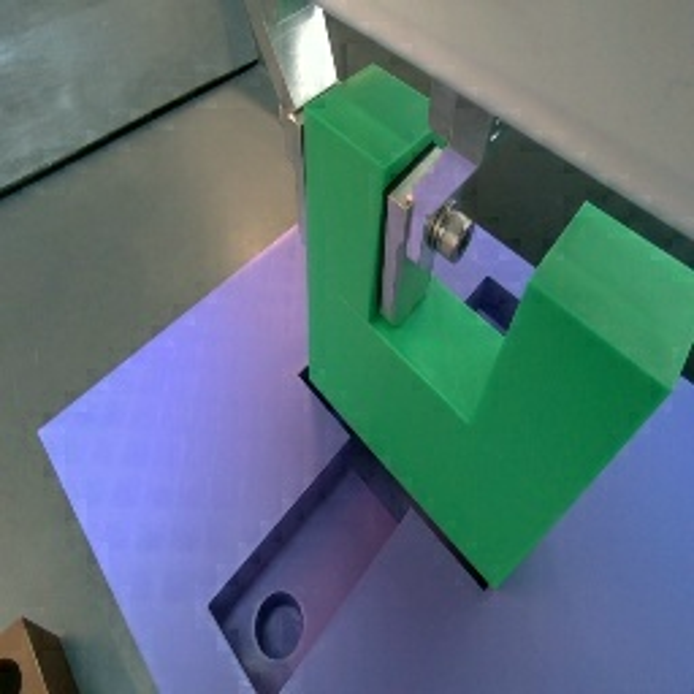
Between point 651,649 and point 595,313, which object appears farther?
point 651,649

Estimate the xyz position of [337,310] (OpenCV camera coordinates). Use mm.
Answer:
(-1, -9, 148)

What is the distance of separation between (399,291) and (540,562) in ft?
0.328

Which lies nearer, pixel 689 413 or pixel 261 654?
pixel 261 654

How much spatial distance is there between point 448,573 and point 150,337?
0.215 m

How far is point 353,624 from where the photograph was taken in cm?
14.9

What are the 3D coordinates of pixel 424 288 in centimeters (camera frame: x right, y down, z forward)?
(2.8, -1.4, 14.1)

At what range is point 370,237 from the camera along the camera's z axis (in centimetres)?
11.9

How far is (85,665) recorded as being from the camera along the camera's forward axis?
0.619 feet

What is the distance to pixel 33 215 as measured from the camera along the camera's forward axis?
333 mm

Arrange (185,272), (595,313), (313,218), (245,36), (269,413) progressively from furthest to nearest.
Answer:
(245,36) > (185,272) > (269,413) > (313,218) > (595,313)

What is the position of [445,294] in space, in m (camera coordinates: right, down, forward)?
(0.037, -0.014, 0.146)

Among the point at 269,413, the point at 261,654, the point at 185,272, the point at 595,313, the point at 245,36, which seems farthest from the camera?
the point at 245,36

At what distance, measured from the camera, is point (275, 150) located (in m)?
0.379

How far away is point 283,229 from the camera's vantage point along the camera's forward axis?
1.083 feet

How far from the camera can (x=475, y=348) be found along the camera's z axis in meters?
0.135

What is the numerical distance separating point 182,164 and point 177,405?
235 millimetres

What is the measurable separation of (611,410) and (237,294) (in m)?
0.178

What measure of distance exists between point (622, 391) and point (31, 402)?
296 millimetres

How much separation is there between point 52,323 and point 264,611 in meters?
0.216

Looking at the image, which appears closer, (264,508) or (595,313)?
(595,313)

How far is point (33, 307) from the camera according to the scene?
0.288 m

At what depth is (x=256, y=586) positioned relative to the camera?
17.5cm
